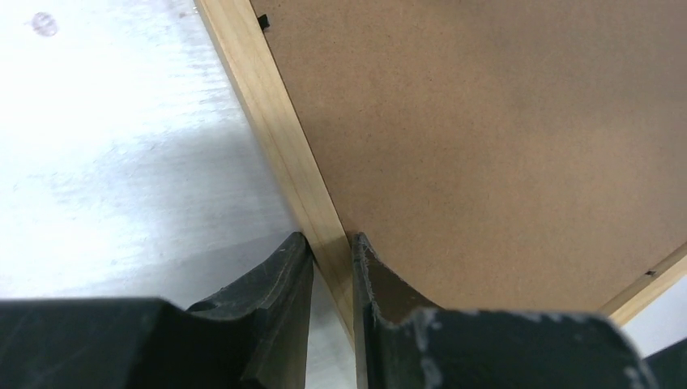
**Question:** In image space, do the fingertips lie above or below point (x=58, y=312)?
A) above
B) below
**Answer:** A) above

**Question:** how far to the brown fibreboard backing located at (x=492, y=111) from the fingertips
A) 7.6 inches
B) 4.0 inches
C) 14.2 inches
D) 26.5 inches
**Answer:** B) 4.0 inches

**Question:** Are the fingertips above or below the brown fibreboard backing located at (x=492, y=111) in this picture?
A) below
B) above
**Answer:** A) below

